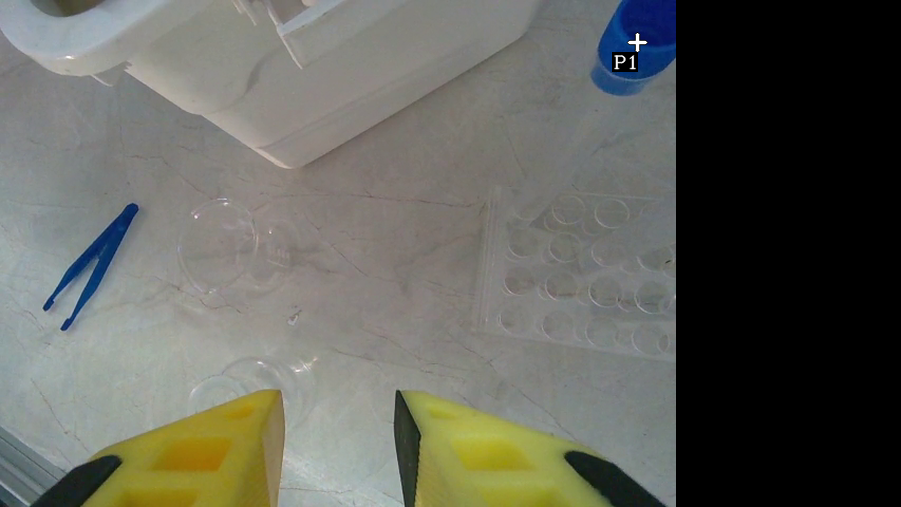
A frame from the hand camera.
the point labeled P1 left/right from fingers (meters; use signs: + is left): -0.060
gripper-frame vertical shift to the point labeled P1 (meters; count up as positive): 0.074
